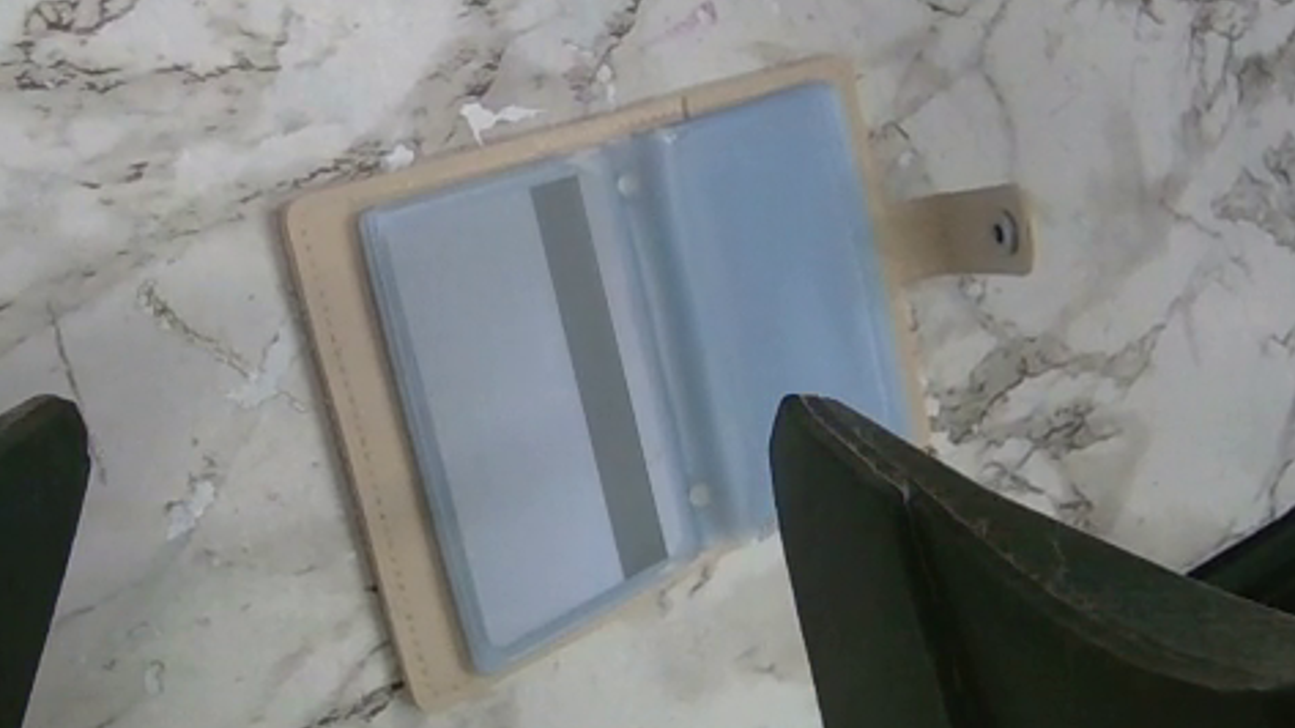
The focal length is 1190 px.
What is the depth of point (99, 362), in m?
0.203
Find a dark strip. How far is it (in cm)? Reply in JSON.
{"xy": [570, 253], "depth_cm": 24.4}
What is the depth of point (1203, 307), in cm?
39.5
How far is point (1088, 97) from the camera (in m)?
0.361
